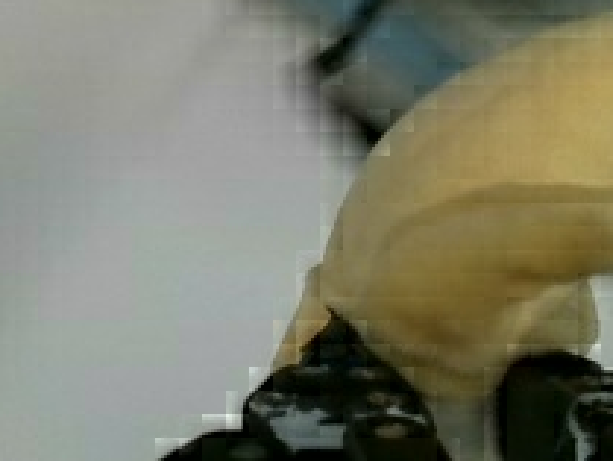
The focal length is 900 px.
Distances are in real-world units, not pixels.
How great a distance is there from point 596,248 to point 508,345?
0.023 meters

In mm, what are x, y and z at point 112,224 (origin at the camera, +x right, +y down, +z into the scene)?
(-117, -3, 541)

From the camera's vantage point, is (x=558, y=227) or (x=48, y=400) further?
(x=48, y=400)

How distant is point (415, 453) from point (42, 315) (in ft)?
1.518

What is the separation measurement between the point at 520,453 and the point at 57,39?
17.70 inches

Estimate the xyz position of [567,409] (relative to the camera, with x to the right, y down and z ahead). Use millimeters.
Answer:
(38, 26, 137)

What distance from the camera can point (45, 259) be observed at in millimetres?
537

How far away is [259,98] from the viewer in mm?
551

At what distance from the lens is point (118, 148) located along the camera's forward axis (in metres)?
0.542

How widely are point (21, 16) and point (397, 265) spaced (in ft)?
1.479

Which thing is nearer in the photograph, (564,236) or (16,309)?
(564,236)

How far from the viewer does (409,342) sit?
0.152 meters

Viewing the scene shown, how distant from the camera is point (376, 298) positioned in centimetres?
15.3

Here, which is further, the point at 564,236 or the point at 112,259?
the point at 112,259

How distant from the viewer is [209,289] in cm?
54.6

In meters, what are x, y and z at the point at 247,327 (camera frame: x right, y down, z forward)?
(-0.036, 0.059, 0.548)

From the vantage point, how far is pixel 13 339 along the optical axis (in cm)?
53.7

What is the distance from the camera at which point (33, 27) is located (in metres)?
0.538

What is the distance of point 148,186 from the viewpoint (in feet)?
1.781

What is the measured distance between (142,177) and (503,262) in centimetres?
41.9

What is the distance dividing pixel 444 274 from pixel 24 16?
455 millimetres
